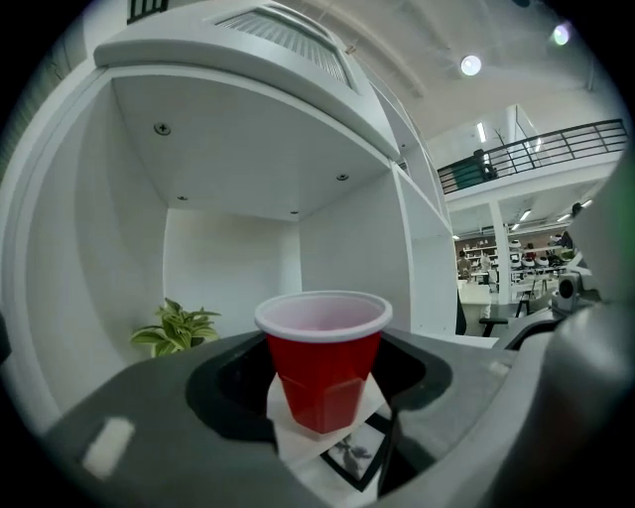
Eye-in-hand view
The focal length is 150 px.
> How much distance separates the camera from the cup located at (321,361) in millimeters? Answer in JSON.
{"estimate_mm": 55}
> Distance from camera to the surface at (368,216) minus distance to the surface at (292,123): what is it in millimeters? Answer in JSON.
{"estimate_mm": 88}
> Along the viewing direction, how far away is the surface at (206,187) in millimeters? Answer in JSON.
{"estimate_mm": 150}
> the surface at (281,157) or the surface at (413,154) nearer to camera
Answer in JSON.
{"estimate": "surface at (281,157)"}
